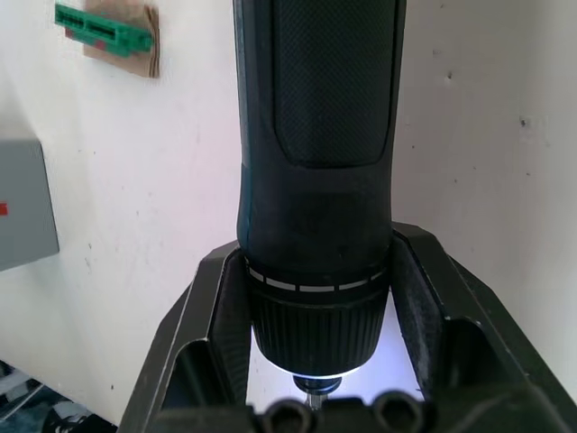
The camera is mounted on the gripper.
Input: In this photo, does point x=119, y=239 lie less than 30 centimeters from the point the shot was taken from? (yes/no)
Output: yes
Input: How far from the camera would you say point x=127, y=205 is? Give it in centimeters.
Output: 18.0 centimeters
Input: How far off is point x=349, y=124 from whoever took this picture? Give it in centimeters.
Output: 6.7 centimeters
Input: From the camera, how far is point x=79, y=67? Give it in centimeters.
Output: 17.4 centimeters
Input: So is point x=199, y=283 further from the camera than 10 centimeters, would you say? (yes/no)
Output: no
